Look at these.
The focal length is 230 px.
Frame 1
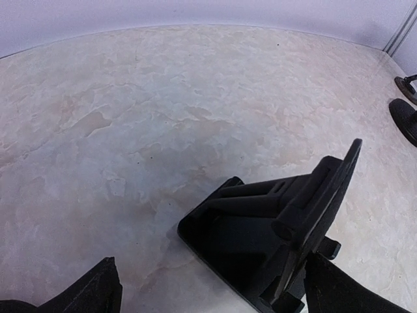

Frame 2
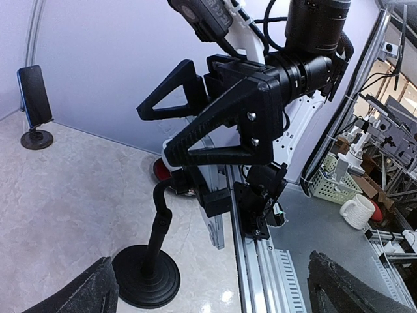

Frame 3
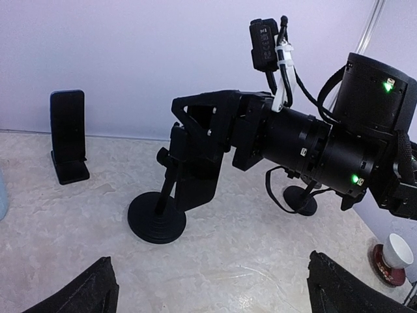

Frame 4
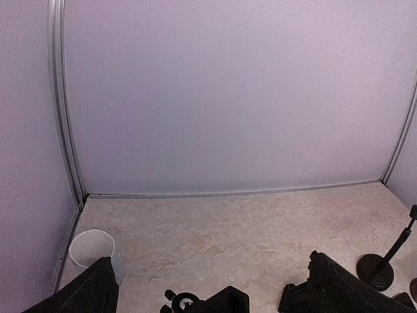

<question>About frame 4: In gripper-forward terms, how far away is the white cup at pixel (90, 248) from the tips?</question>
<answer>18.8 cm</answer>
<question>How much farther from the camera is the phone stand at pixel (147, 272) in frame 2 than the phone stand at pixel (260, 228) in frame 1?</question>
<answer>13.5 cm</answer>
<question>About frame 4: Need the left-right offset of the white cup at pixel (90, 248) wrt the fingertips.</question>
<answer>21.5 cm left</answer>
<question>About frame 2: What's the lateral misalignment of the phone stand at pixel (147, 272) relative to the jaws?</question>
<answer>9.4 cm left</answer>
